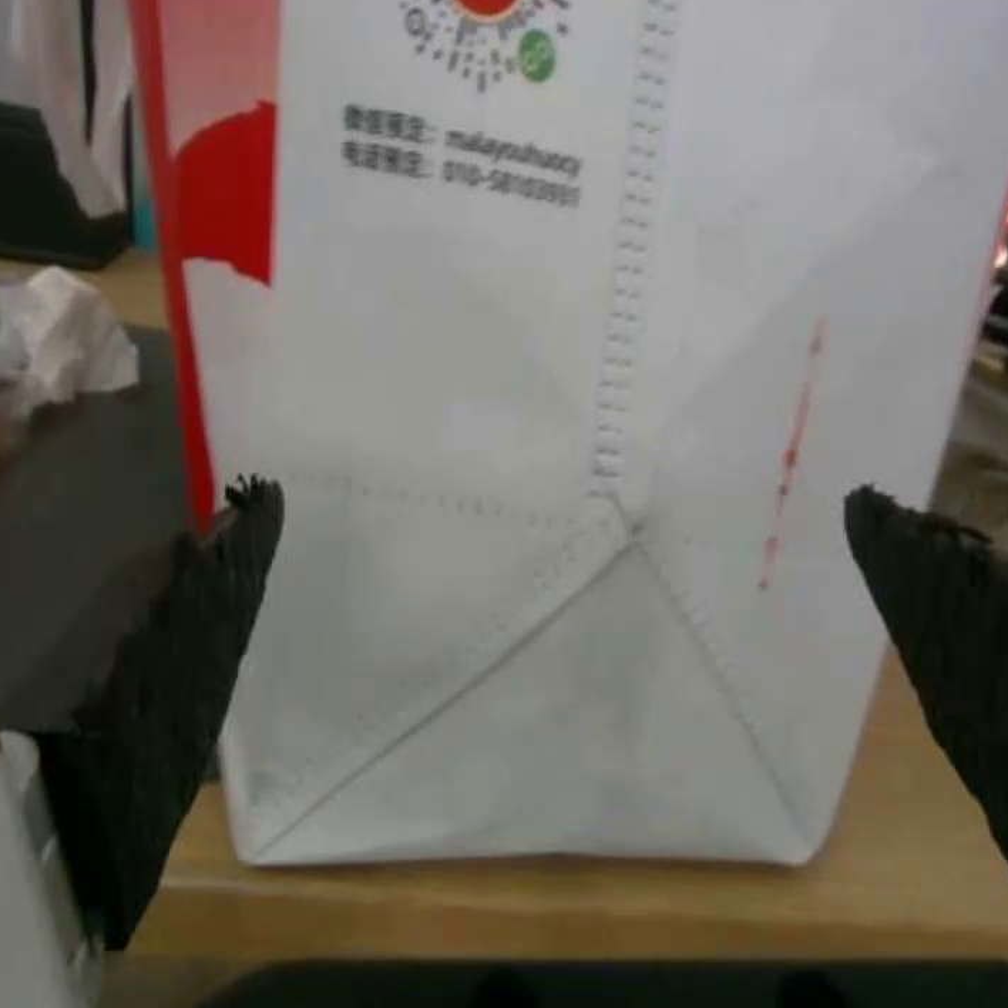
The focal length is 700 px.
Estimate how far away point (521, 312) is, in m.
0.18
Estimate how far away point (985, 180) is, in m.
0.19
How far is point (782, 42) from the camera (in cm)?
17.4
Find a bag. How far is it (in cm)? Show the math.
Position in the image: (567, 422)
Edges: (205, 429), (950, 429)
Span in the image = 950 - 205 = 745 px
True span ≈ 21.5 cm
Distance = focal length · true span / span in the image = 700 · 21.5 / 745 = 20.2 cm
